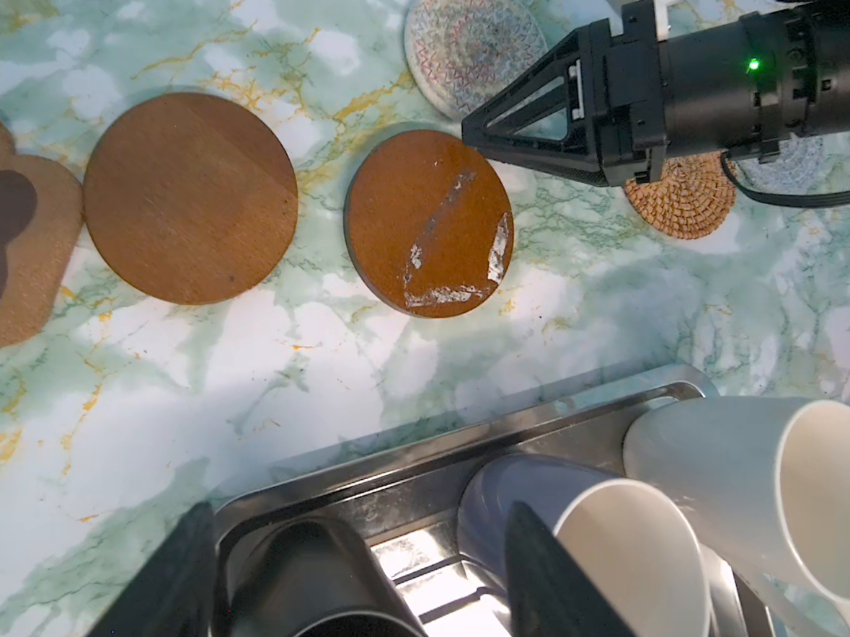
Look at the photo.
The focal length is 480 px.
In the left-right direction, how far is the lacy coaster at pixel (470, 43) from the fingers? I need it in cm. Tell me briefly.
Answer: For the lacy coaster at pixel (470, 43): 8.0cm right.
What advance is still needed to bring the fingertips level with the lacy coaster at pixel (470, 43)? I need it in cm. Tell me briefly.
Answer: About 28.9cm along the axis.
